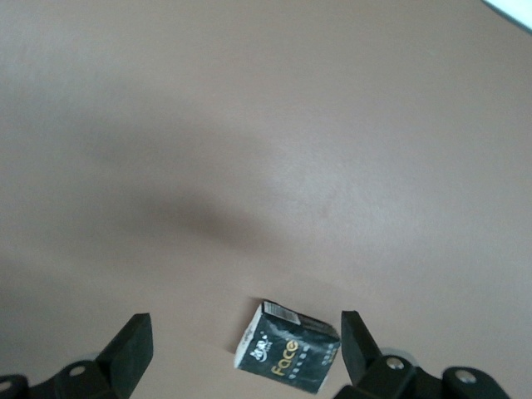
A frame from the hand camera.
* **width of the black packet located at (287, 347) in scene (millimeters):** 73
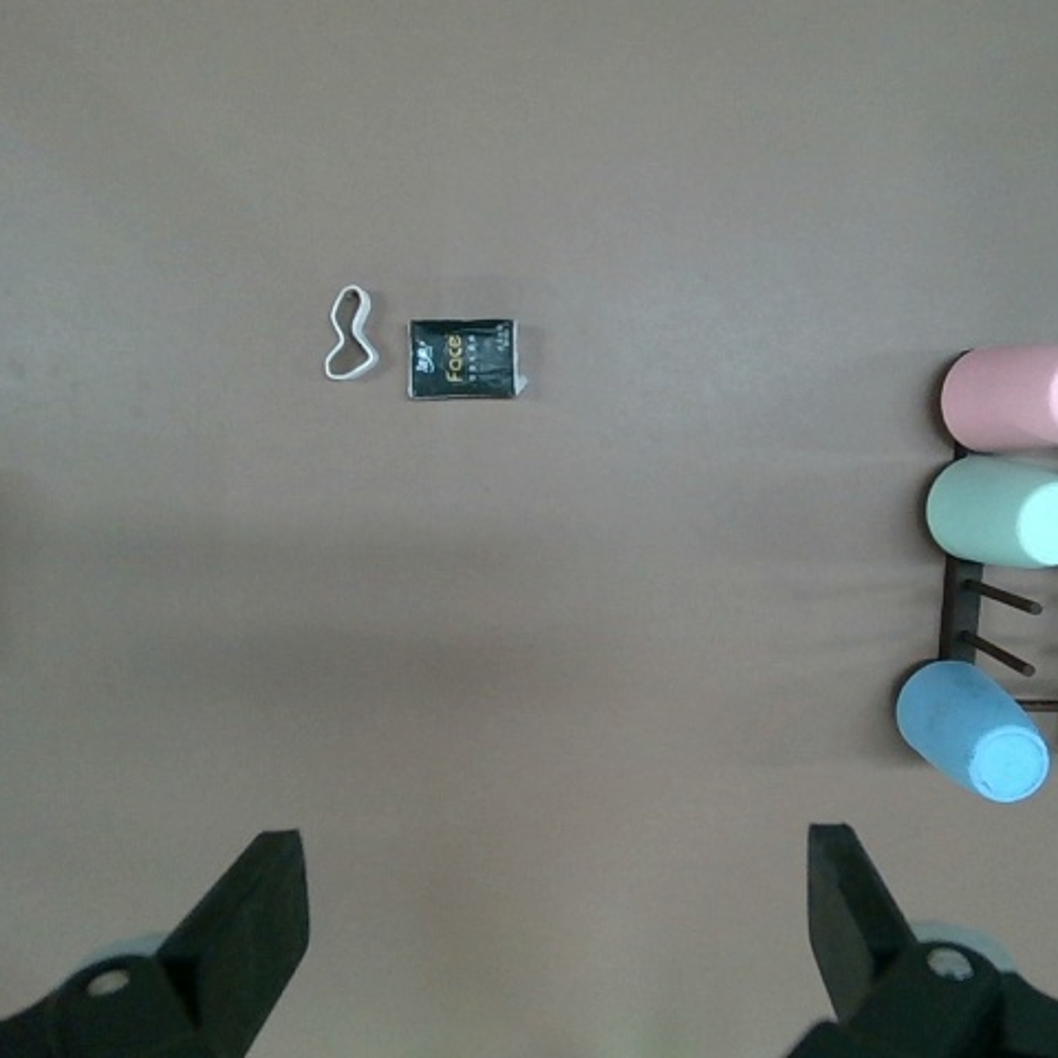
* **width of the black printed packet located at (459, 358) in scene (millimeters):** 51
